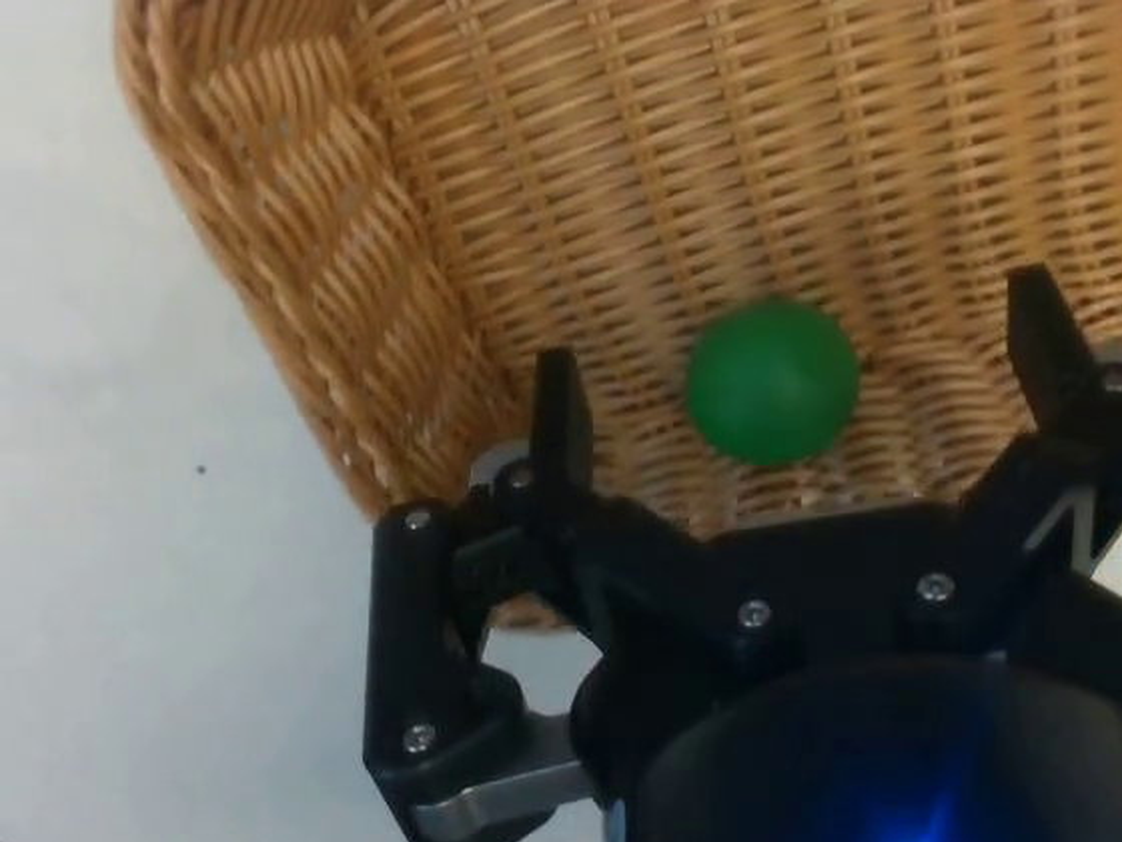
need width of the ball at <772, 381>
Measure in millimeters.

44 millimeters.

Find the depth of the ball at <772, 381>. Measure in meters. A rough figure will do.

0.30 meters.

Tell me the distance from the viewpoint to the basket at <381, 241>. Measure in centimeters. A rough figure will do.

30 centimeters.

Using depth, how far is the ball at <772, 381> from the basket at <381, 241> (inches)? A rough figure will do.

4 inches.

